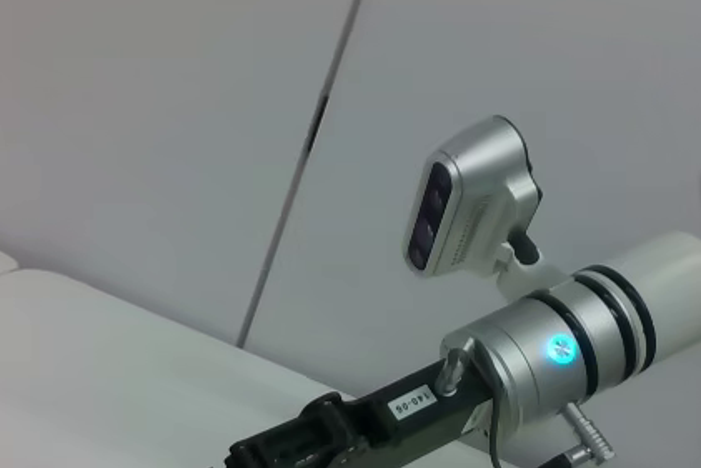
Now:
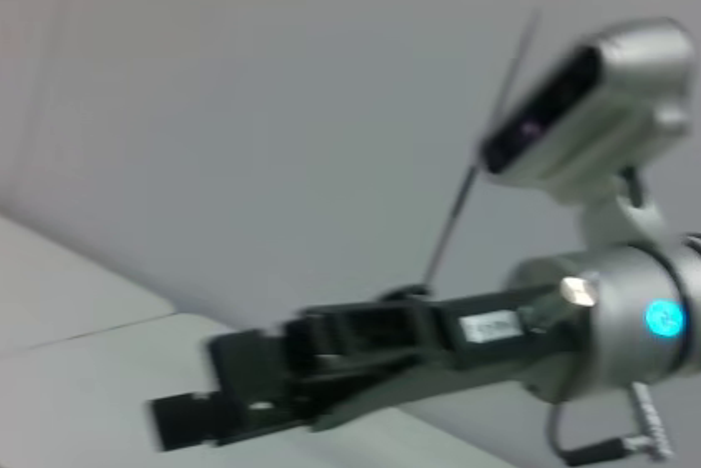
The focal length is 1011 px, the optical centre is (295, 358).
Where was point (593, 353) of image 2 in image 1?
moved
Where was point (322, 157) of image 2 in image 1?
[165, 93]
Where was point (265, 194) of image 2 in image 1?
[108, 135]
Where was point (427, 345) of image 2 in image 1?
moved
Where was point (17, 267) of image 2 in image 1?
out of view
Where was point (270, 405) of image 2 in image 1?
moved
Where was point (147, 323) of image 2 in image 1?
out of view
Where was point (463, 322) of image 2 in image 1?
moved
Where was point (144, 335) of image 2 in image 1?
out of view
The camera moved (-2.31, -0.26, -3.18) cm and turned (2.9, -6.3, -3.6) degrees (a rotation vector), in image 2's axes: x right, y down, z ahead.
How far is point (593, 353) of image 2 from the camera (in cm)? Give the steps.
Same point in image 1: it moved, so can't triangulate
Depth by eye ≈ 42.1 cm
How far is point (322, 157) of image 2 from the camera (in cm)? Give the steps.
Same point in image 1: (165, 93)
Lens distortion: small
With the camera's turn undone = (165, 93) rotated by (-2.9, 6.3, 3.6) degrees = (293, 145)
Disparity in x = 293 - 322 = -29 px
Pixels from centre = 293 - 295 = -2 px
Depth = (focal length × move right - pixels from centre × move ahead) / disparity = (1011 × (-2.31) - (-2) × (-3.18)) / (-29) = (-2335.41 - 6.36) / (-29) = -2341.77 / (-29) = 80.8 cm
